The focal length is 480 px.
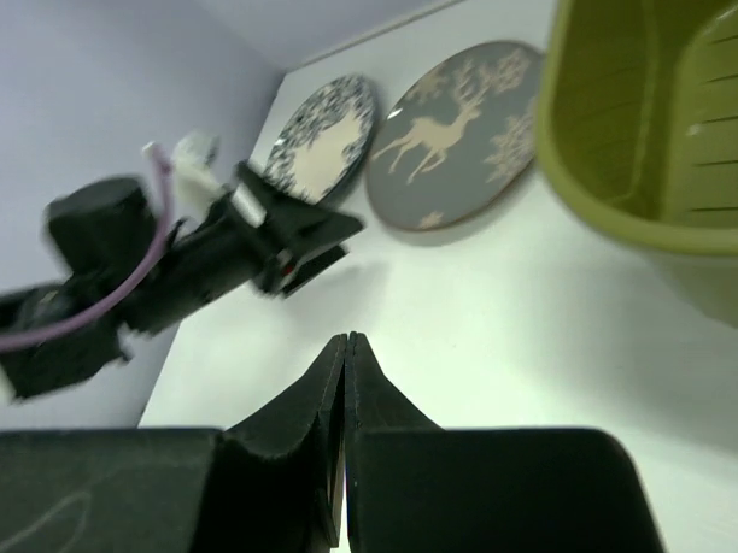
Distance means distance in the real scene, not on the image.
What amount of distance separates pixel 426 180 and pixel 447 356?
0.608 feet

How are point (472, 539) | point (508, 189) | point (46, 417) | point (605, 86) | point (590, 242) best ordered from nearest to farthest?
point (472, 539) → point (605, 86) → point (590, 242) → point (508, 189) → point (46, 417)

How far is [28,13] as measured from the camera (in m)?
0.638

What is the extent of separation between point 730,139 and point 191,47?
779 mm

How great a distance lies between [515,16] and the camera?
503 millimetres

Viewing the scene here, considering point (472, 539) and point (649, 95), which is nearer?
point (472, 539)

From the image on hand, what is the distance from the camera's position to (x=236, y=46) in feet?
2.776

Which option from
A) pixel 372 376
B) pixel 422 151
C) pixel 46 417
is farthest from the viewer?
pixel 46 417

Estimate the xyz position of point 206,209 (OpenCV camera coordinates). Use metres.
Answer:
(-0.139, -0.058, 0.409)

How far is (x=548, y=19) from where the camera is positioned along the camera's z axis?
0.469m

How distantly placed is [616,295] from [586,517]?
331 millimetres

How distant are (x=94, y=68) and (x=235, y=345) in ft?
1.528

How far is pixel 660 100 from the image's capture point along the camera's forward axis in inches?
11.86

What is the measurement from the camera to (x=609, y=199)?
23.6 centimetres

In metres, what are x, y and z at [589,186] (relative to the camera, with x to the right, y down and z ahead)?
(0.092, -0.038, 0.200)

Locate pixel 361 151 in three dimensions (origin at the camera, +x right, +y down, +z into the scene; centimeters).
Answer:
(-0.9, -14.8, 56.7)

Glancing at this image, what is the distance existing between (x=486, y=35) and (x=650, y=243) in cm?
44.7

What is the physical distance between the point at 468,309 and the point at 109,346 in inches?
11.08

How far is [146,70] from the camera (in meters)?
0.746

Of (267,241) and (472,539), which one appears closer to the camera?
(472,539)

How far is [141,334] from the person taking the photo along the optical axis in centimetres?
36.8

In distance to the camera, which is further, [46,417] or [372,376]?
[46,417]

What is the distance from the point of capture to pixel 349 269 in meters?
0.522
